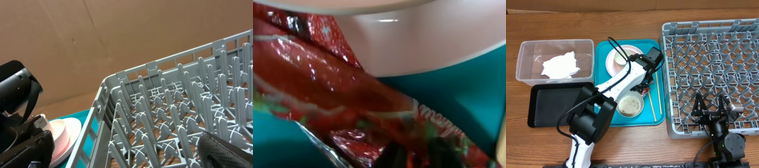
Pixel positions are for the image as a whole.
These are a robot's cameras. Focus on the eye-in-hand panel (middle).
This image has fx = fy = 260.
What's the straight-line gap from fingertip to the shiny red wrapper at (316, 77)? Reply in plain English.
Approximately 4.5 cm.
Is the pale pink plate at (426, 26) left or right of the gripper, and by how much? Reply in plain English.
Probably 0.4 cm right.
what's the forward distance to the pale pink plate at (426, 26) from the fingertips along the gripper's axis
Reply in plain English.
Estimated 1.7 cm.
